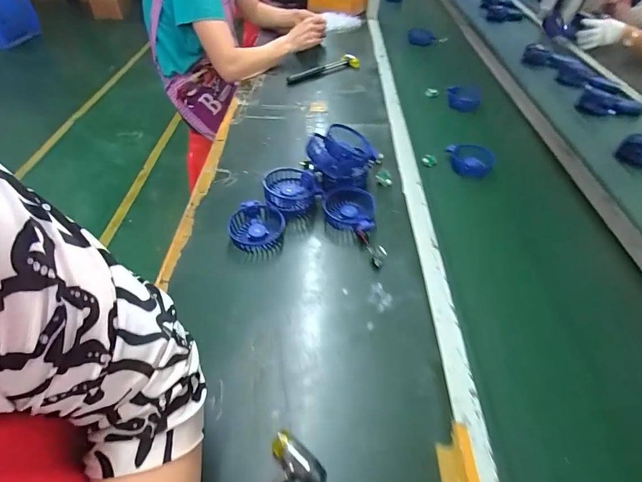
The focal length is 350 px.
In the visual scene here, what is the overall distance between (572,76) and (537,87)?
3.76 inches

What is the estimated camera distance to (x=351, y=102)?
90.9 centimetres

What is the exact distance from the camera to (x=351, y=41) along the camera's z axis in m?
1.24

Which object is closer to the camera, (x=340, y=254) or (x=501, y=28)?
(x=340, y=254)

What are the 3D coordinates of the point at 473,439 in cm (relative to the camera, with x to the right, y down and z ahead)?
(16.8, 21.8, 38.7)

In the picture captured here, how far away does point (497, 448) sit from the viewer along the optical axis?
0.72 metres

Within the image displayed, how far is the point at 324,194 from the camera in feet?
2.06

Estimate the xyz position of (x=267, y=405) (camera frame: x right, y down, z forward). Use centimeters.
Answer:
(-6.3, 19.2, 41.2)

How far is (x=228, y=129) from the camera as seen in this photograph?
79.6 centimetres

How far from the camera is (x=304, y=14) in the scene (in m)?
1.04

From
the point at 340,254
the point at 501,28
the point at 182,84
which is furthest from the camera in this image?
the point at 501,28

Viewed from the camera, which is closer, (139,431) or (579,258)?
(139,431)

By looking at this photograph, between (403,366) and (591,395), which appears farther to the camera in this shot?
(591,395)

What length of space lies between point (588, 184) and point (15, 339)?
0.88 meters

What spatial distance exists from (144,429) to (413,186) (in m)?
0.59

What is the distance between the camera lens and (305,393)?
42.2 cm

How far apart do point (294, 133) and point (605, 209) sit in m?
0.64

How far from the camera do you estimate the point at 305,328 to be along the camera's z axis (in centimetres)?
47.3

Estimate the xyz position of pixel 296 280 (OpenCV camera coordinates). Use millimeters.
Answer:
(-37, 61, 536)

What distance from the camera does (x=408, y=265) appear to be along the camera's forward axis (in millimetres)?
567

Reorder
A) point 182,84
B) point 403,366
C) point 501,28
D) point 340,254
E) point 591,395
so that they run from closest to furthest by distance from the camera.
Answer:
point 403,366 → point 340,254 → point 591,395 → point 182,84 → point 501,28

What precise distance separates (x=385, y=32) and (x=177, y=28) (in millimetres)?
809

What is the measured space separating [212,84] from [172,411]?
99.3 centimetres
